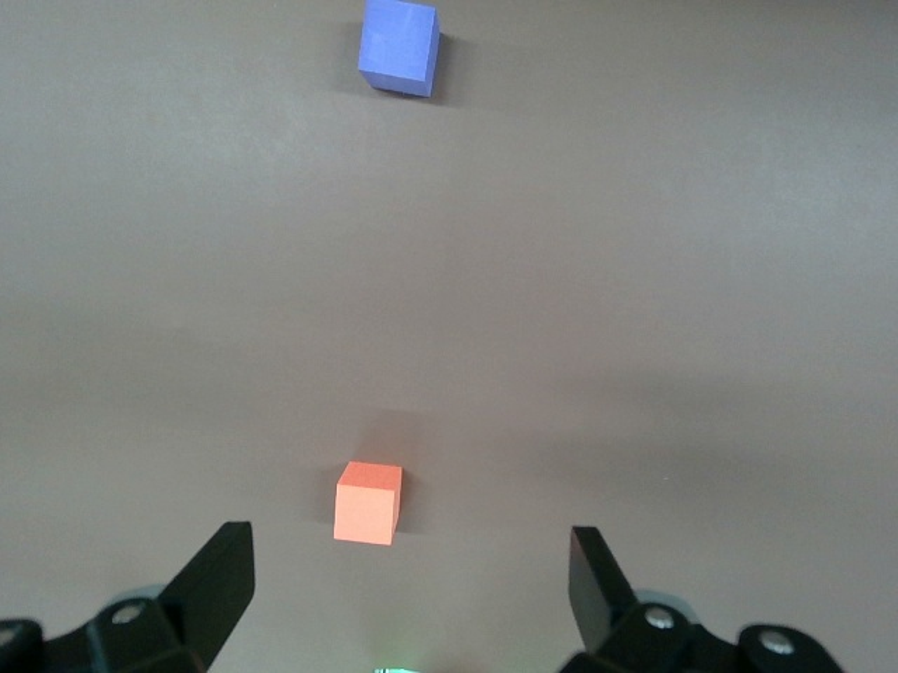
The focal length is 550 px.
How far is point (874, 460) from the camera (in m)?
0.583
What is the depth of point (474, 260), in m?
0.557
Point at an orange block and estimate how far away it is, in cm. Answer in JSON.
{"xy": [369, 487], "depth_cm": 55.9}
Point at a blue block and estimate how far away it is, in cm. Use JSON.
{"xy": [400, 31], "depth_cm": 46.1}
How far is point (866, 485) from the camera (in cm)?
58.9
